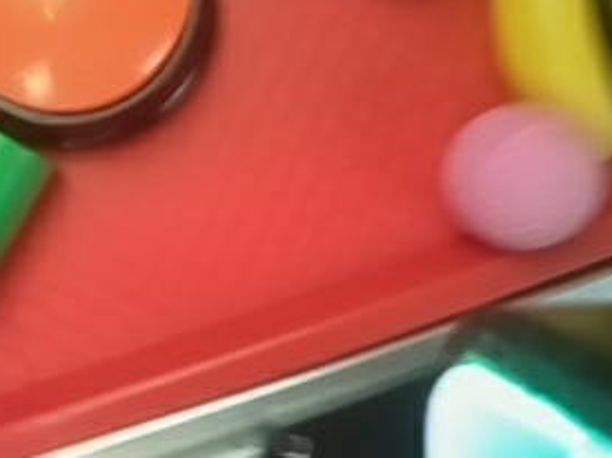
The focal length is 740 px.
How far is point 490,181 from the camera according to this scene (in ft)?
0.71

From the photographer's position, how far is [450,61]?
0.794 ft

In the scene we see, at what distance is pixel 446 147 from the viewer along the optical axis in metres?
0.24

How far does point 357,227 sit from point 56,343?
0.329ft

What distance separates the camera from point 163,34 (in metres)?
0.20

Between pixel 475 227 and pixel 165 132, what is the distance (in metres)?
0.10

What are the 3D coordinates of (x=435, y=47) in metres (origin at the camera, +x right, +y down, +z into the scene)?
(0.042, -0.058, 0.241)

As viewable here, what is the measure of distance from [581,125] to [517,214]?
0.03 metres

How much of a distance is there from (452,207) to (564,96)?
4.5 centimetres

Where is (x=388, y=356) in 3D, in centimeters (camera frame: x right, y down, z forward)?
(2.4, 3.8, 22.7)

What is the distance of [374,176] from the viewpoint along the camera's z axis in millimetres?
238

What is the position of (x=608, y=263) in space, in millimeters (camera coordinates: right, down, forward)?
(91, 10, 238)

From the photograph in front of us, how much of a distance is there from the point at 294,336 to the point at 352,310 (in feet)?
0.06

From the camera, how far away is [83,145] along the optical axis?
0.22m

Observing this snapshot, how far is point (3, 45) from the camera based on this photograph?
0.19 metres

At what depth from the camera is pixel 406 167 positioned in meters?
0.24

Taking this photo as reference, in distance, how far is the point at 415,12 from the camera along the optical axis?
0.24 meters

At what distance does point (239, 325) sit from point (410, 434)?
0.186 ft
